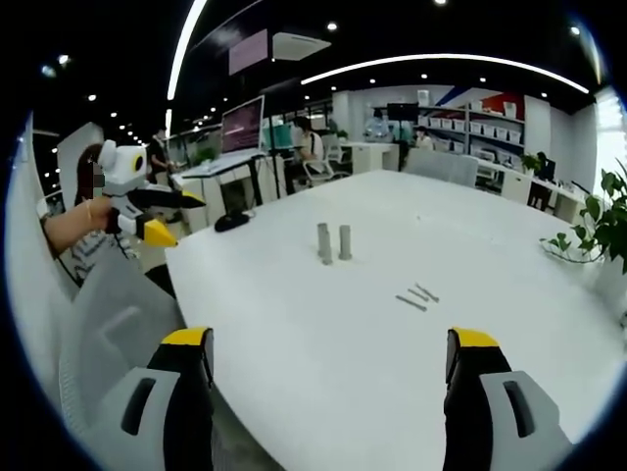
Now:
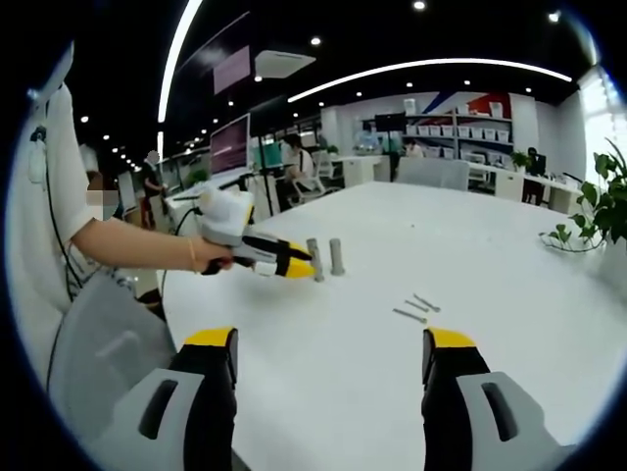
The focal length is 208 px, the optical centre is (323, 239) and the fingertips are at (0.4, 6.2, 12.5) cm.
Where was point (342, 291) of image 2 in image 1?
[349, 276]
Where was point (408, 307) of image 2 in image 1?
[410, 296]
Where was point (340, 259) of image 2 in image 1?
[348, 245]
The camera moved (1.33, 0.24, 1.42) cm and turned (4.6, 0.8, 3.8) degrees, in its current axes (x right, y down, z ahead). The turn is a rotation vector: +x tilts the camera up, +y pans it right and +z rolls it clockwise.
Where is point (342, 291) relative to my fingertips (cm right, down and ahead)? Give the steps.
In image 1: (349, 276)
Lens distortion: small
Corrected for the turn = (349, 276) rotated by (-4.6, -0.8, -3.8) degrees = (349, 292)
Shift in x = 349 - 342 = 7 px, too small to triangulate
Estimated depth ≈ 32.7 cm
Right of the camera ≈ 3.1 cm
Down from the camera ≈ 8.4 cm
Offset = (right, down, depth) - fingertips = (3.1, 8.4, 32.7) - (0.4, 6.2, 12.5) = (2.7, 2.2, 20.2) cm
Would the fingertips close on that exact spot? no
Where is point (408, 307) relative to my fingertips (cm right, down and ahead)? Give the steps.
In image 1: (410, 296)
Lens distortion: small
Corrected for the turn = (410, 296) rotated by (-4.6, -0.8, -3.8) degrees = (413, 308)
Shift in x = 413 - 408 = 5 px, too small to triangulate
Estimated depth ≈ 27.0 cm
Right of the camera ≈ 12.2 cm
Down from the camera ≈ 9.8 cm
Offset = (right, down, depth) - fingertips = (12.2, 9.8, 27.0) - (0.4, 6.2, 12.5) = (11.8, 3.6, 14.5) cm
Would the fingertips close on that exact spot? no
